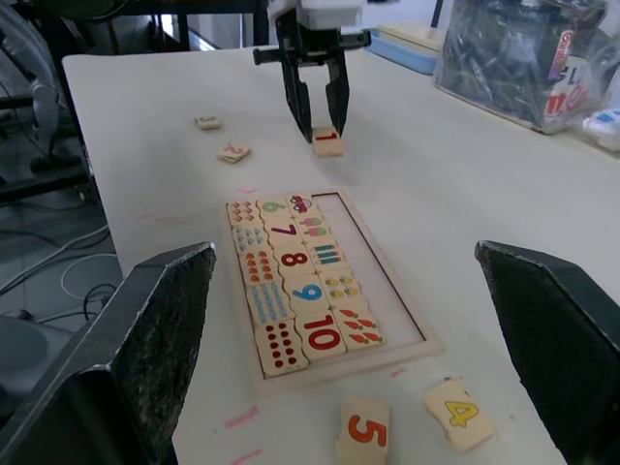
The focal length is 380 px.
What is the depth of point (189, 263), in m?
0.086
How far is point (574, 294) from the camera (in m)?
0.067
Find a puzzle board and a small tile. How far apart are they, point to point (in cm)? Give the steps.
Puzzle board: at (274, 293), depth ~ 27.8 cm
Small tile: at (317, 328), depth ~ 25.7 cm
Gap in the image plane ~ 3.7 cm
Depth gap = 27.8 - 25.7 = 2.1 cm
Straight-line distance = sqrt(gap in the image plane**2 + depth gap**2) = sqrt(3.7**2 + 2.1**2) = 4.3 cm
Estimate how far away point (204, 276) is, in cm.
9.7
